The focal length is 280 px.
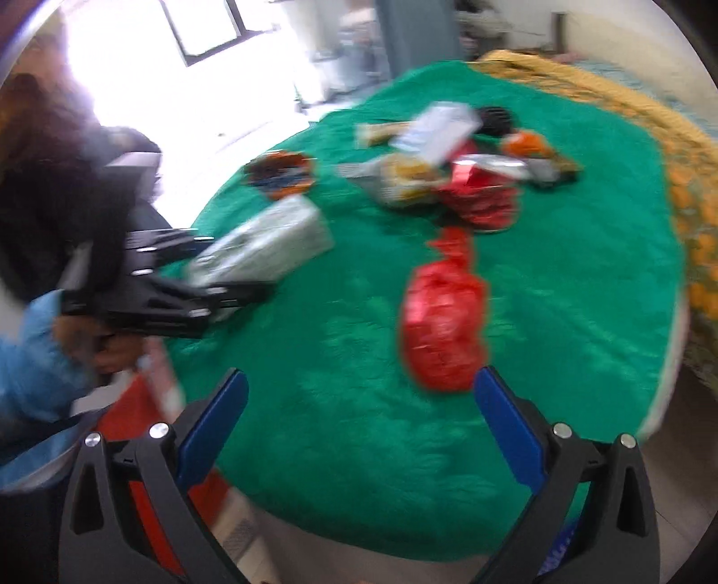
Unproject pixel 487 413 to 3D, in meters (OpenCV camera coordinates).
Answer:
(0.052, 0.047, 0.096)

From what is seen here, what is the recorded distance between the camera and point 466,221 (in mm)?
216

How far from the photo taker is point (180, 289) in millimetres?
157

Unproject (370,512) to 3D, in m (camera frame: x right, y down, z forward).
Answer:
(0.006, 0.112, 0.111)

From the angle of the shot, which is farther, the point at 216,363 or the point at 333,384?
the point at 216,363

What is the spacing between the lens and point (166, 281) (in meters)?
0.155

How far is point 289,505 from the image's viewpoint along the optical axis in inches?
4.70

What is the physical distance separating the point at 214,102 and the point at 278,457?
10.774 ft

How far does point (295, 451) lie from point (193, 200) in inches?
91.42

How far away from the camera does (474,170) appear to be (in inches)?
7.24

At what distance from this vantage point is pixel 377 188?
0.234 m

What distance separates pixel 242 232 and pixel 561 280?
0.249m

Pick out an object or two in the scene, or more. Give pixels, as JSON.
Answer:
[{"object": "bright window", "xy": [202, 27]}]

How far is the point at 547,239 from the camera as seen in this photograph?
18.8cm

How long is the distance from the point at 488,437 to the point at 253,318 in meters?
0.184

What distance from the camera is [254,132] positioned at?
2.521 metres

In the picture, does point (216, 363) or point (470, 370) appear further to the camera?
point (216, 363)

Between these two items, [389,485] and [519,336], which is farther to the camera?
[519,336]
